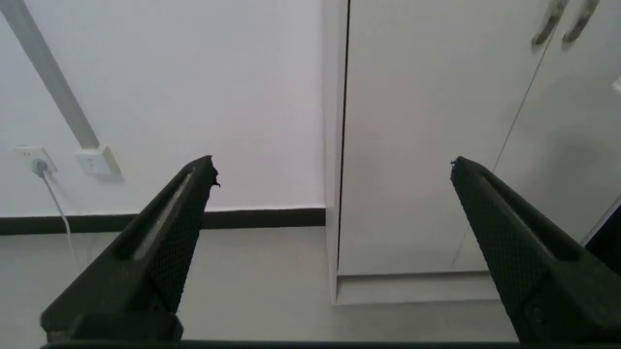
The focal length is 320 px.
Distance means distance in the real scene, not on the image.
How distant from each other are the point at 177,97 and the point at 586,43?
1.850ft

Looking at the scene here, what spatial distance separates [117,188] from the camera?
67.2 centimetres

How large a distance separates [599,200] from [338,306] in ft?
1.50

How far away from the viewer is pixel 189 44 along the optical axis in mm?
500

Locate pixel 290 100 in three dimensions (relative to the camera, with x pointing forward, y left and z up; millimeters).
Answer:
(561, 32, 141)

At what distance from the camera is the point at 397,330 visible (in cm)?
58.6

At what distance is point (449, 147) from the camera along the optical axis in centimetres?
37.4

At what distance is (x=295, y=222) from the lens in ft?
2.44

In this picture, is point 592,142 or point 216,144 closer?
point 592,142

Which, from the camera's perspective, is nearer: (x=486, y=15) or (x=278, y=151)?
(x=486, y=15)

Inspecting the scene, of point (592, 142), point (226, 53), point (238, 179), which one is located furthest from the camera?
point (238, 179)

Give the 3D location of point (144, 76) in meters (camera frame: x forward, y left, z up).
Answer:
(0.528, 0.278, 0.175)

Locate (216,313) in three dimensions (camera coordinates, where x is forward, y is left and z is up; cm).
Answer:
(61.4, 17.9, -26.4)

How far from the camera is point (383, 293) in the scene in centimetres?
62.5

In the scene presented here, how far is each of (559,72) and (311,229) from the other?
0.55 meters

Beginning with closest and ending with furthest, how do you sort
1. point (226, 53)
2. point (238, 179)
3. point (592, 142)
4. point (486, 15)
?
point (486, 15)
point (592, 142)
point (226, 53)
point (238, 179)

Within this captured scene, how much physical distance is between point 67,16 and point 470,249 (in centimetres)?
73.8

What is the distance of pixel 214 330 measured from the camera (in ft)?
1.94

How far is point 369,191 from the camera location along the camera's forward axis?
0.41m

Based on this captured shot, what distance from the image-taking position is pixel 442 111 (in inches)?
13.48

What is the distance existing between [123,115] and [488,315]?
79.1cm

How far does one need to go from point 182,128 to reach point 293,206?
0.29 m

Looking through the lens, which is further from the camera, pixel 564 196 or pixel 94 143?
pixel 94 143
